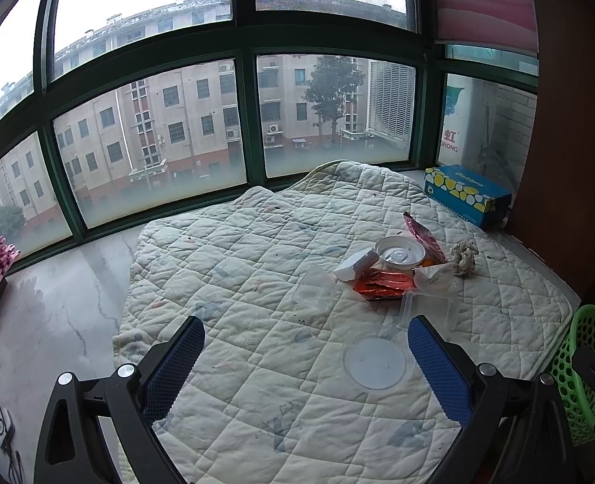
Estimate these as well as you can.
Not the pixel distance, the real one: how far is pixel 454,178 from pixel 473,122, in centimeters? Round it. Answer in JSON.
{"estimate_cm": 53}

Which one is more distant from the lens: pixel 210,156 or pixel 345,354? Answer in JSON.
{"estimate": "pixel 210,156"}

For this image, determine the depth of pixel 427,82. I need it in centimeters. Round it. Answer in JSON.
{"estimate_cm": 65}

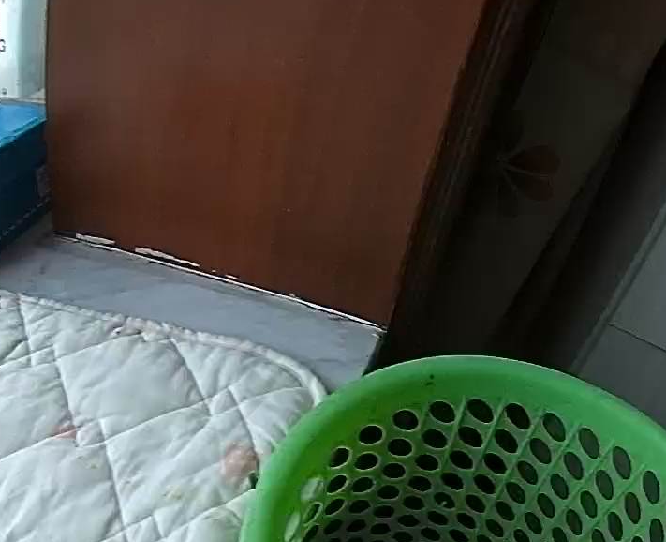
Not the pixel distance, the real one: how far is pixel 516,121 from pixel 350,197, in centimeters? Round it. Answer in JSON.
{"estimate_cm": 32}

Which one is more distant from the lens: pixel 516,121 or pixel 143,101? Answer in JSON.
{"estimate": "pixel 516,121"}

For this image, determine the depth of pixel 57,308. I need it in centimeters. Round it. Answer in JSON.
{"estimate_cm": 38}

